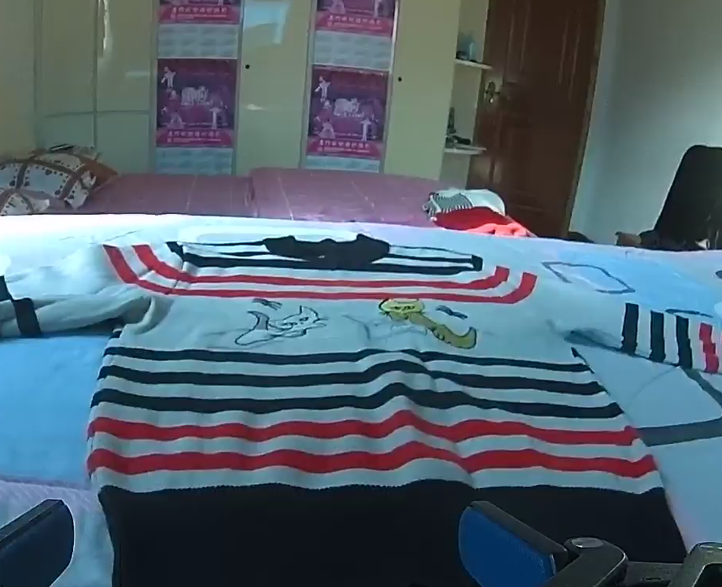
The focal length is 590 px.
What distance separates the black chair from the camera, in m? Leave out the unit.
2.69
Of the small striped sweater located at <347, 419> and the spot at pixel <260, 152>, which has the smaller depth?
small striped sweater located at <347, 419>
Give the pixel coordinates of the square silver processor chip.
no square silver processor chip in this image
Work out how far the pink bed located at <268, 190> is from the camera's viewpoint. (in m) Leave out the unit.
2.13
